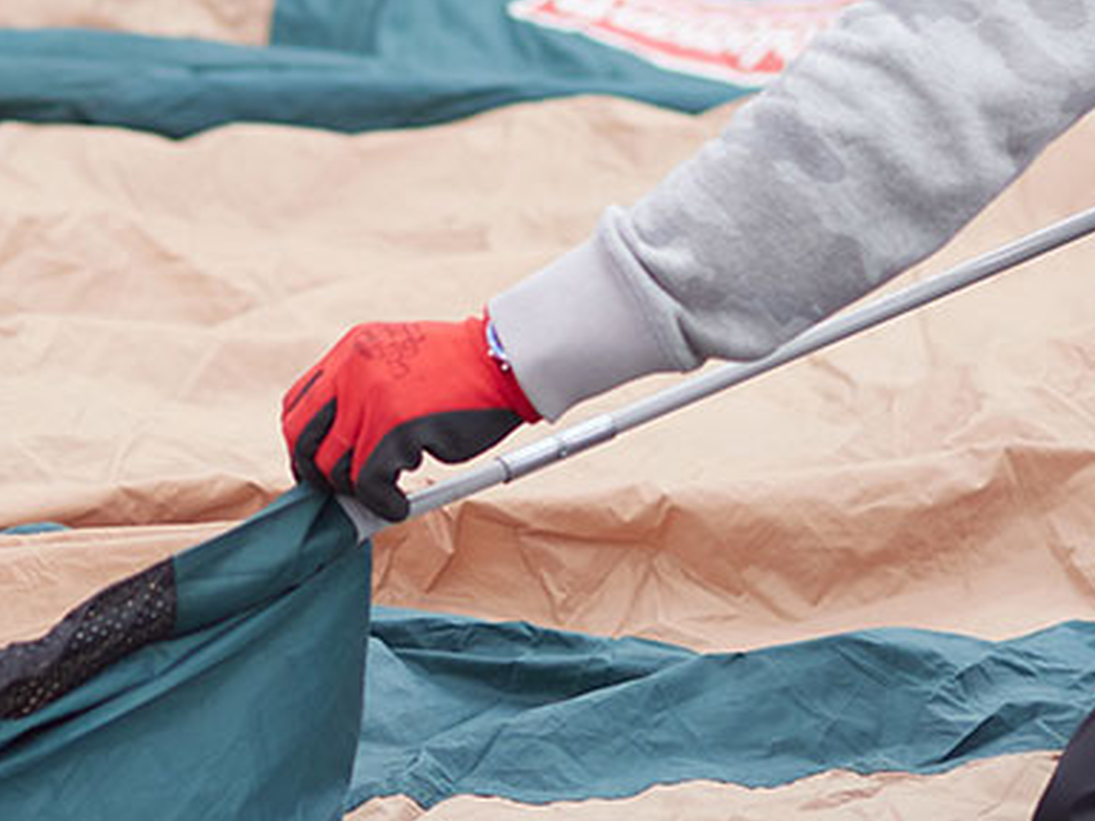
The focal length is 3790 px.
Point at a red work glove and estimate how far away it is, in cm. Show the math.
Location: (398, 407)
Edges: (290, 447), (510, 370)
Span in the image = sqrt((510 - 290)^2 + (447 - 370)^2) = 233 px
True span: about 12.7 cm
Distance from the camera = focal length * true span / span in the image = 3790 * 12.7 / 233 = 206.6 cm
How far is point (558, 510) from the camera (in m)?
2.497
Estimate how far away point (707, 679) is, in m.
2.411
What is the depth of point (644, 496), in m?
2.497
